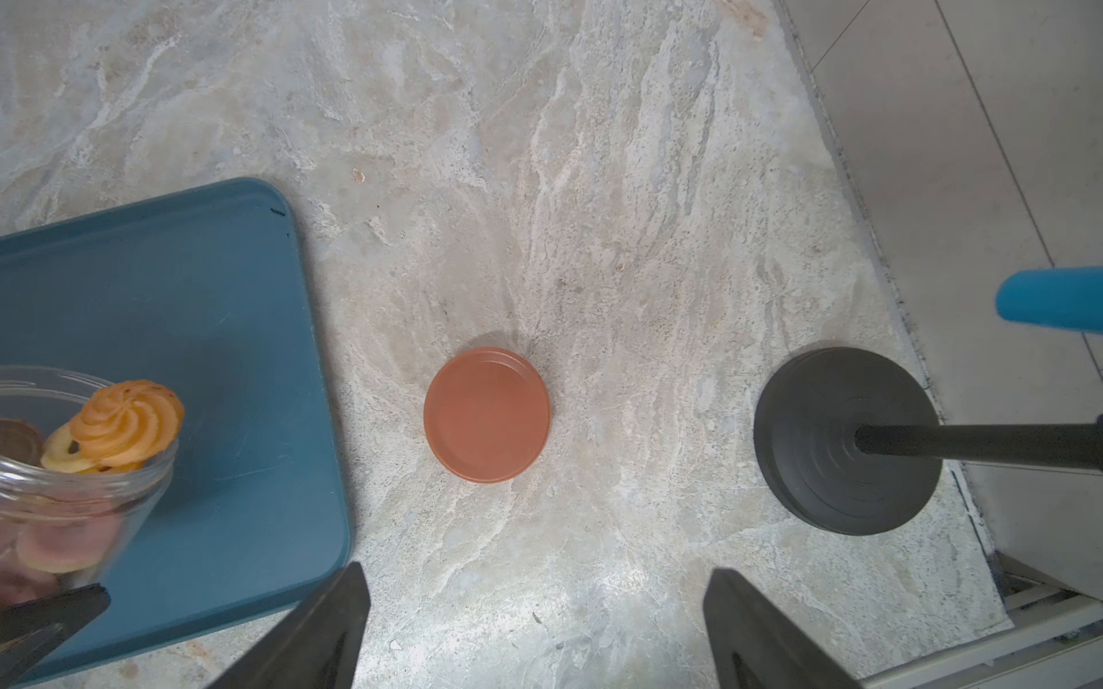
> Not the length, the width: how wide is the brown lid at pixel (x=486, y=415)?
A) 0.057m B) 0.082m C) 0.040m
B
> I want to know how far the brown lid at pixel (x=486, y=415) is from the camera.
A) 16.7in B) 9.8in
B
